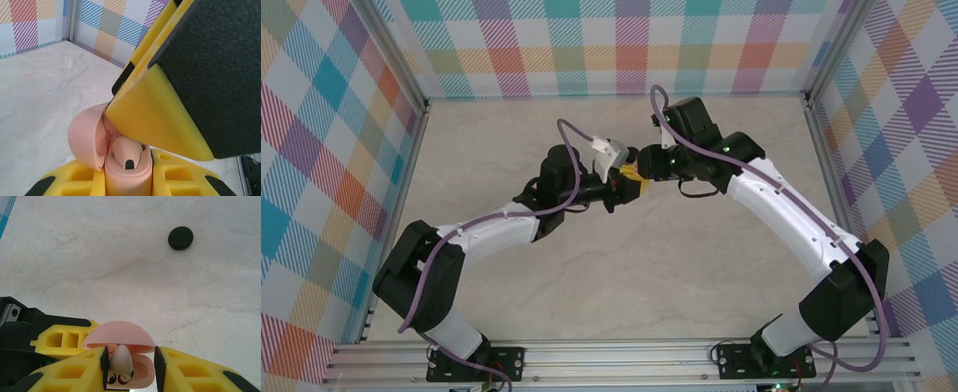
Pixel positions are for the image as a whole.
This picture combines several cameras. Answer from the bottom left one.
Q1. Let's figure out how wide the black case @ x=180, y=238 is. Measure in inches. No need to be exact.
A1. About 2 inches.

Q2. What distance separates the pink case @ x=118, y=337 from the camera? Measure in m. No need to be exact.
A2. About 0.10 meters.

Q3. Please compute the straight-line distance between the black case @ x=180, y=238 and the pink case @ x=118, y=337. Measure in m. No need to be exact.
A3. About 0.29 meters.

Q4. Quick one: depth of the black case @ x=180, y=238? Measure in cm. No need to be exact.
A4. About 32 centimeters.

